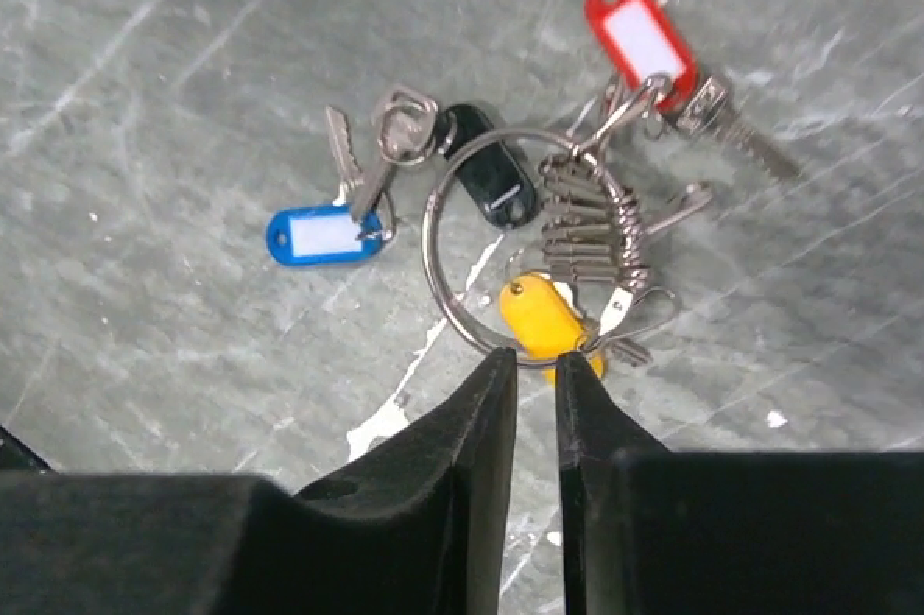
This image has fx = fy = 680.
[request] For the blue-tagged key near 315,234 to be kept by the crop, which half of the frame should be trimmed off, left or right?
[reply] right
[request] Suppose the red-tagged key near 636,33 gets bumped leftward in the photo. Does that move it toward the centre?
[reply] yes
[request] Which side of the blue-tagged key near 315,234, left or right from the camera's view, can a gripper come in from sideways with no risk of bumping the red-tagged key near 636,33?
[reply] left
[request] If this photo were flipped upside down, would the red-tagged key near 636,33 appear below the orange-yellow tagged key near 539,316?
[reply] yes
